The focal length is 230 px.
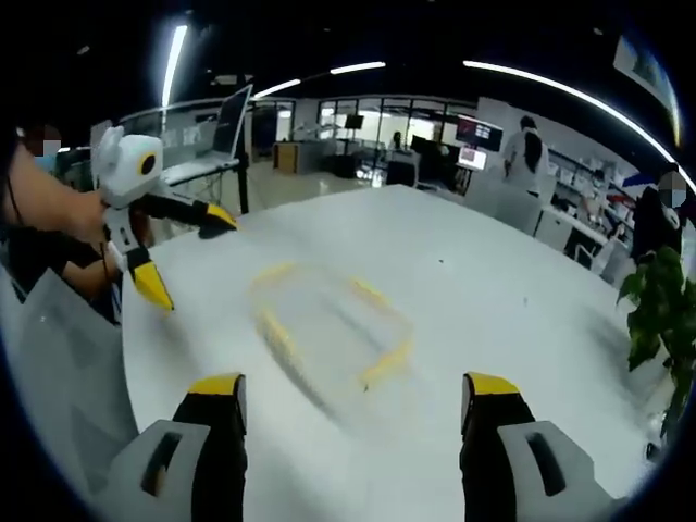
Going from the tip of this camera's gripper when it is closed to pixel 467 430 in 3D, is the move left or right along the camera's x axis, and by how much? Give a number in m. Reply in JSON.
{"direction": "right", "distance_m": 0.035}

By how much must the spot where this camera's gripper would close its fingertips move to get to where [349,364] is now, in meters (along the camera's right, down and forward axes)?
(-0.015, 0.058, 0.124)

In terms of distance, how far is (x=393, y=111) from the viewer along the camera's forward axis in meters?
4.610

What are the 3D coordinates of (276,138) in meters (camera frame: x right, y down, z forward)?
(-1.901, -3.225, 4.888)

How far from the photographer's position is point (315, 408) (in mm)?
201

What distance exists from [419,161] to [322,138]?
132.51 inches

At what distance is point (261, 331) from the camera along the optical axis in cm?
27.8

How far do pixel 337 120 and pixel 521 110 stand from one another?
4.664m

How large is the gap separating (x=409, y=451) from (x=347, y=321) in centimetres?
19.0

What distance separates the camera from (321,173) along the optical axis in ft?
15.738

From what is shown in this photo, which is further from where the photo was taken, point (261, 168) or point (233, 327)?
point (261, 168)

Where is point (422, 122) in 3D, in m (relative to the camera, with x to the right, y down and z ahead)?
(1.643, -3.427, 4.474)

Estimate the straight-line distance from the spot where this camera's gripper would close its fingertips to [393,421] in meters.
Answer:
0.125

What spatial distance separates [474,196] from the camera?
119.3cm

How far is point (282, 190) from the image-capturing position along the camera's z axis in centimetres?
347.0

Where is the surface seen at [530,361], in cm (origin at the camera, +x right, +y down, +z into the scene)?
(27.3, 14.5, 25.5)

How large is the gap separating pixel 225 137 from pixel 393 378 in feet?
2.629

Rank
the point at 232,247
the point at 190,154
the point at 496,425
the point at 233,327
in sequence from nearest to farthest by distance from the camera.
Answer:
the point at 496,425, the point at 233,327, the point at 232,247, the point at 190,154

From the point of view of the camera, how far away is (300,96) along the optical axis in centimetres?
470.6

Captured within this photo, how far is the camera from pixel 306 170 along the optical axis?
4618mm

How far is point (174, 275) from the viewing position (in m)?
0.345

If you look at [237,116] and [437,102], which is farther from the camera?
[437,102]

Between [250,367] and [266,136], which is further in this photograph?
[266,136]

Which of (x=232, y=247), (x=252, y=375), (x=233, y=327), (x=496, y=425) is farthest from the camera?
(x=232, y=247)

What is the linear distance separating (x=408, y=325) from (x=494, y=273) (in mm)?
300

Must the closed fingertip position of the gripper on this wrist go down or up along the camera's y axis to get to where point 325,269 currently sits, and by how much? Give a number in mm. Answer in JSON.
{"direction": "up", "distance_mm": 52}

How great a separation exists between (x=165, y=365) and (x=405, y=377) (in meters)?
0.298
